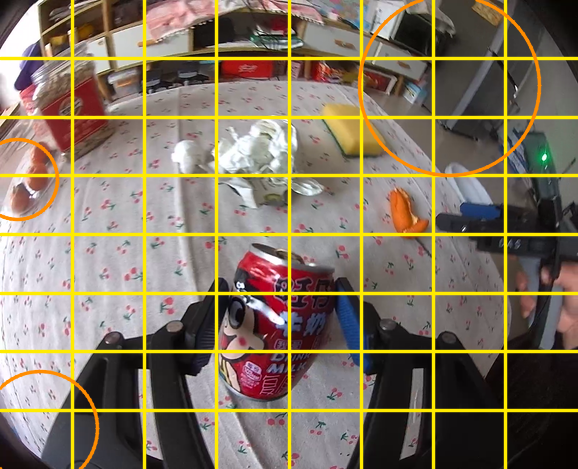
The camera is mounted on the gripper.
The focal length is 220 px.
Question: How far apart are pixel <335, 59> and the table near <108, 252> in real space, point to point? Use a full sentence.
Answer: The distance of pixel <335, 59> from the table near <108, 252> is about 136.4 cm.

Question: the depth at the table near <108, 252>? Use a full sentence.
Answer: From where the picture was taken, the table near <108, 252> is about 15.4 cm away.

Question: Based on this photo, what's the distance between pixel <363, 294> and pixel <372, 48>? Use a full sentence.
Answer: The distance from pixel <363, 294> to pixel <372, 48> is 137.6 cm.

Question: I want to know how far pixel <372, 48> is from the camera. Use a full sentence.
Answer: Pixel <372, 48> has a depth from the camera of 88.6 cm.

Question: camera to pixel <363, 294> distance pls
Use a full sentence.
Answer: In this image, the depth of pixel <363, 294> is roughly 18.0 cm.

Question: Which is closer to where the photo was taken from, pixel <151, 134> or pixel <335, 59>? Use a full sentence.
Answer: Between pixel <335, 59> and pixel <151, 134>, the nearer to the camera turns out to be pixel <151, 134>.

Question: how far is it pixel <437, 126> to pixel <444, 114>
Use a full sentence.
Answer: The distance of pixel <437, 126> from pixel <444, 114> is about 13.9 cm.

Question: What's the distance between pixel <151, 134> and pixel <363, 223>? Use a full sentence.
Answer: A straight line from pixel <151, 134> to pixel <363, 223> would be 27.2 cm long.

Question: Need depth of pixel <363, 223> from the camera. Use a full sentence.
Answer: Relative to the camera, pixel <363, 223> sits at a depth of 21.7 cm.

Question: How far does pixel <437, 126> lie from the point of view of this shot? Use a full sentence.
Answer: The estimated depth of pixel <437, 126> from the camera is 119.4 cm.

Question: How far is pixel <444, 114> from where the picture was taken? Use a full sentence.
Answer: Pixel <444, 114> lies at roughly 115.2 cm from the camera.

